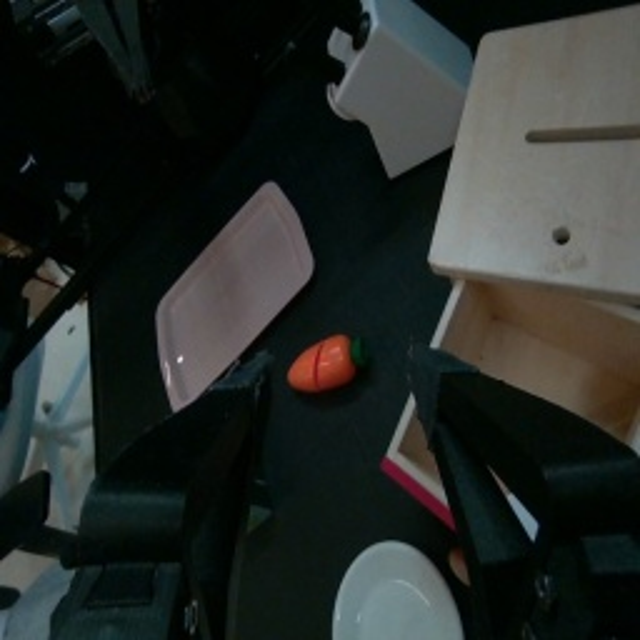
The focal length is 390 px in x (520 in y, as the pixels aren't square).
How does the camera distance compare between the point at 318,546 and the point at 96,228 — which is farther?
the point at 96,228

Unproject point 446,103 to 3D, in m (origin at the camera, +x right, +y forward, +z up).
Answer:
(0.113, 0.357, 0.147)

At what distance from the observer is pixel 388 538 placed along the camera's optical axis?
31.1cm

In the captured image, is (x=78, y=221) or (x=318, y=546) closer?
(x=318, y=546)

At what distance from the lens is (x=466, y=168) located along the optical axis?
0.259 m

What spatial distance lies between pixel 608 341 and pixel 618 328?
2.0cm

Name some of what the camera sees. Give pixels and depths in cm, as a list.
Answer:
- wooden box [556, 176]: 22.8 cm
- pink tray [231, 293]: 48.9 cm
- toy carrot [326, 366]: 35.5 cm

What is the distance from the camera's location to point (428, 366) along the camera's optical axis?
0.412ft

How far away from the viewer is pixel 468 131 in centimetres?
26.7

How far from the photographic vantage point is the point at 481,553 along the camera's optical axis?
101 millimetres

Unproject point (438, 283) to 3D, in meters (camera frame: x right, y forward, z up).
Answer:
(0.107, 0.362, 0.024)

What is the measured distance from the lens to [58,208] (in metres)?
0.776

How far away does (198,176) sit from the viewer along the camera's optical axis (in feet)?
2.034

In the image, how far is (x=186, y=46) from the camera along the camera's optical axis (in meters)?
0.547

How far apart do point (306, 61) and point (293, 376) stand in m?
0.389

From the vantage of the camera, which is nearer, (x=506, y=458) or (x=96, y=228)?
(x=506, y=458)

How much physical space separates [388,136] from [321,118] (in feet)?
0.554

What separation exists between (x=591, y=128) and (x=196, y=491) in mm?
260
